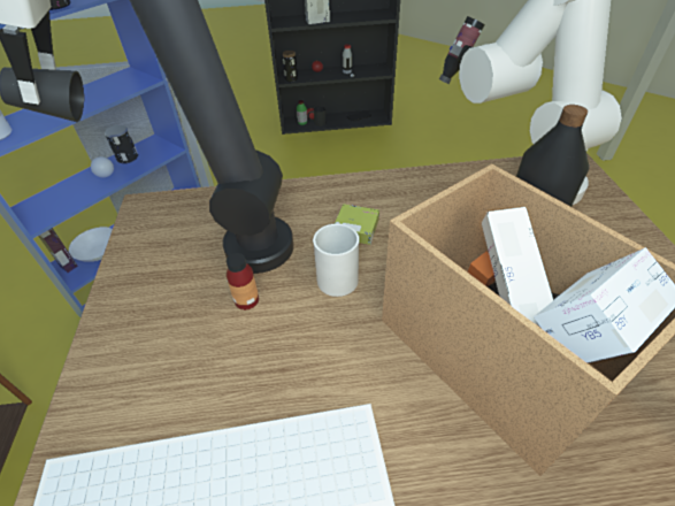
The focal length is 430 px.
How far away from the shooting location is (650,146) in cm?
237.6

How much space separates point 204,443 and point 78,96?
56.7 cm

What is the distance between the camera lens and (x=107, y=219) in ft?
6.801

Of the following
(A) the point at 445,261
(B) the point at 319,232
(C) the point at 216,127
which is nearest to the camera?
(A) the point at 445,261

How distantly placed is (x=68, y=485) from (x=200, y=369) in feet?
0.690

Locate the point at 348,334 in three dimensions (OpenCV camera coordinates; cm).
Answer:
(1.8, 13.1, 70.2)

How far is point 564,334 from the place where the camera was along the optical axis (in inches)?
18.32

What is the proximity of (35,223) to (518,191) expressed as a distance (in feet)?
4.354

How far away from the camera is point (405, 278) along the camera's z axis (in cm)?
59.6

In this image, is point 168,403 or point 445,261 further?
point 168,403

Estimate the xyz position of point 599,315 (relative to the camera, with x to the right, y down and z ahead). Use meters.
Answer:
(0.255, 0.061, 0.426)

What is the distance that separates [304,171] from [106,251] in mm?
1538

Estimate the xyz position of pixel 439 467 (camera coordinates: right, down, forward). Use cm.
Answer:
(13.1, 27.5, 55.8)

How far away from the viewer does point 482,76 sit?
83.3 cm

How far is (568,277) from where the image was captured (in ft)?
2.011

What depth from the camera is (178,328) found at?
71.7 centimetres

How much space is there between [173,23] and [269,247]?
390 mm

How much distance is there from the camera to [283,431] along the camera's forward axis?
22.82 inches

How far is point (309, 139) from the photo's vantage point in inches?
99.32

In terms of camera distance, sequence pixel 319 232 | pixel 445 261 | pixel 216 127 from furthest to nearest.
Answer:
pixel 319 232, pixel 216 127, pixel 445 261

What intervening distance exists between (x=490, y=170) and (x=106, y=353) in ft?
2.150
